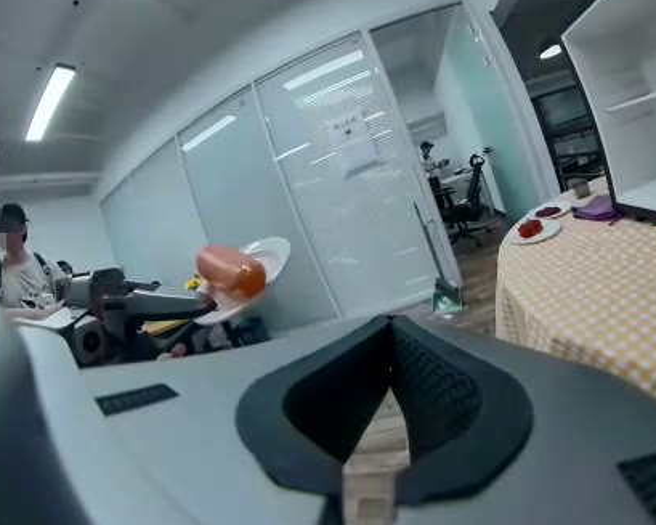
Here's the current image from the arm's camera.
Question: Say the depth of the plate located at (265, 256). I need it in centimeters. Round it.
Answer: ~31 cm

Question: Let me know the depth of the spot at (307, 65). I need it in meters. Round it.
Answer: ~1.55 m

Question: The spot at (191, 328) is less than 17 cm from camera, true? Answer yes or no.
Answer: no

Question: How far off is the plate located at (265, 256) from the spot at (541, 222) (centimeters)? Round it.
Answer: ~65 cm

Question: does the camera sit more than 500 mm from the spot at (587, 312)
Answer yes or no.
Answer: no

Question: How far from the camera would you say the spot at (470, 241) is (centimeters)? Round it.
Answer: ~238 cm

